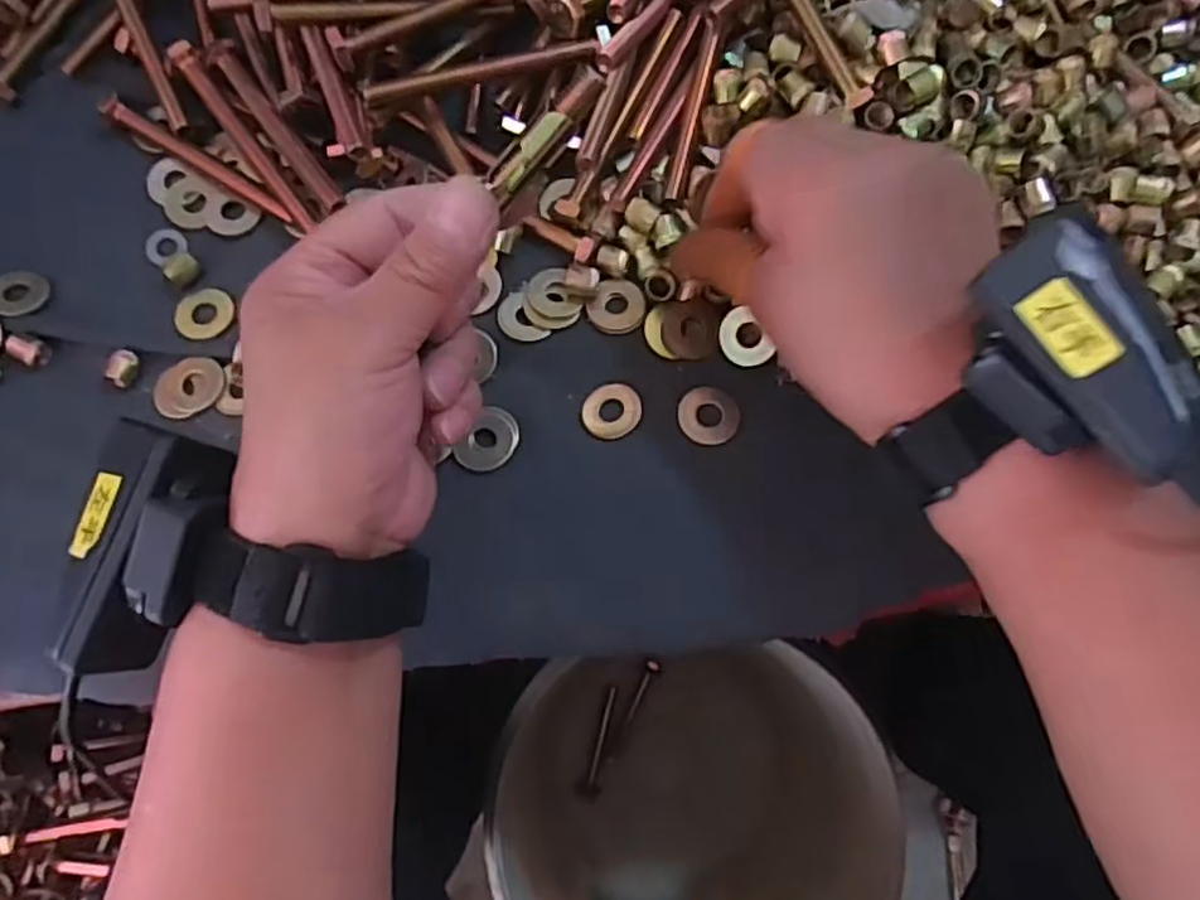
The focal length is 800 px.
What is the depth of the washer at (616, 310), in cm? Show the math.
Opposite edges: (586, 307), (646, 307)
Actual span ≈ 2.5 cm
Span in pixels = 646 - 586 = 60 px
Depth = focal length × actual span / span in pixels = 800 × 2.5 / 60 = 33.3 cm
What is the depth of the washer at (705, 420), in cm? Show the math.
Opposite edges: (677, 417), (740, 417)
Actual span ≈ 2.5 cm
Span in pixels = 740 - 677 = 63 px
Depth = focal length × actual span / span in pixels = 800 × 2.5 / 63 = 31.7 cm
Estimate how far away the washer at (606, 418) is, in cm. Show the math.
Opposite edges: (580, 411), (642, 411)
Actual span ≈ 2.5 cm
Span in pixels = 642 - 580 = 62 px
Depth = focal length × actual span / span in pixels = 800 × 2.5 / 62 = 32.3 cm
